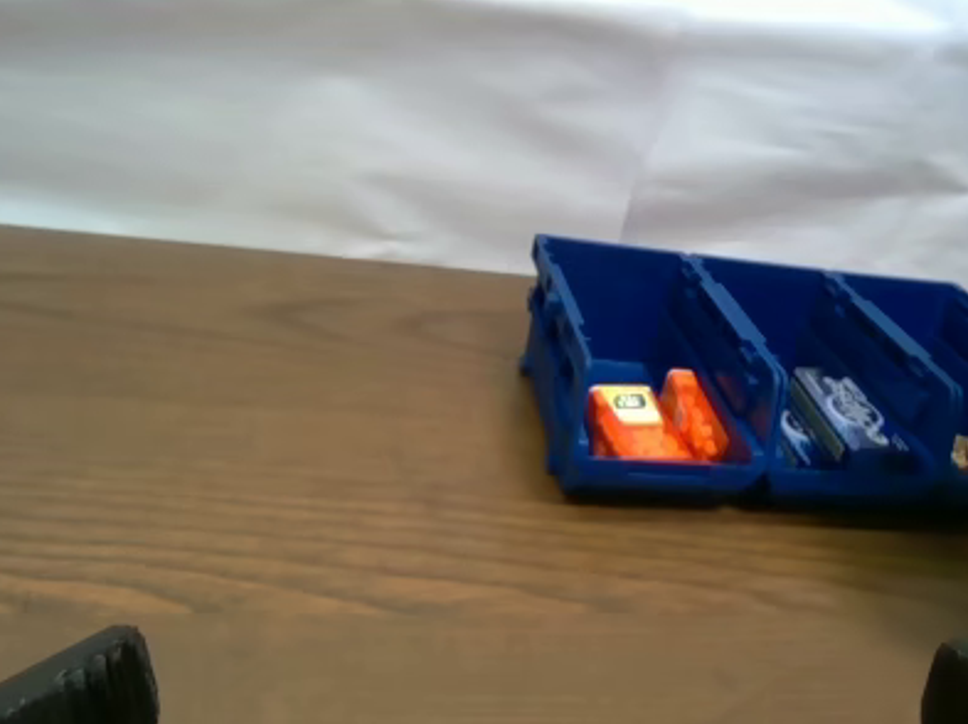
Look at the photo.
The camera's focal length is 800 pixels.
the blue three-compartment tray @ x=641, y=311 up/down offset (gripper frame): 11.2 centimeters down
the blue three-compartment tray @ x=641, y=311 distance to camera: 51.4 centimeters
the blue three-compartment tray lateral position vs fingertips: 4.9 centimeters to the right
